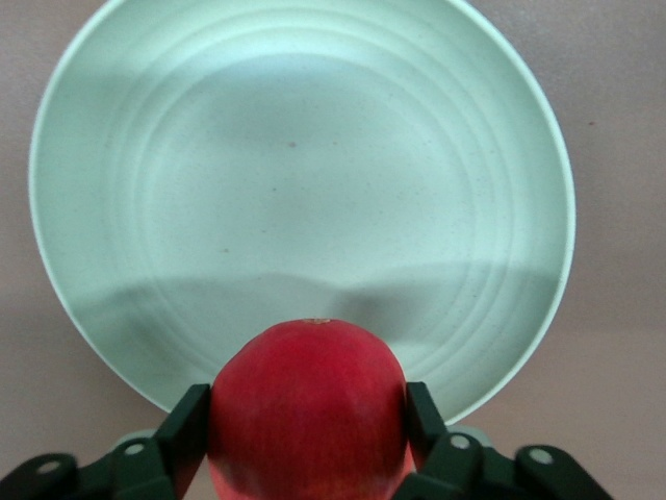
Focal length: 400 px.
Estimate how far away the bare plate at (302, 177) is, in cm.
16.4
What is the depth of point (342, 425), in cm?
12.2
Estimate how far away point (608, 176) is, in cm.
17.0
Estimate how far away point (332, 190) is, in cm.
17.9
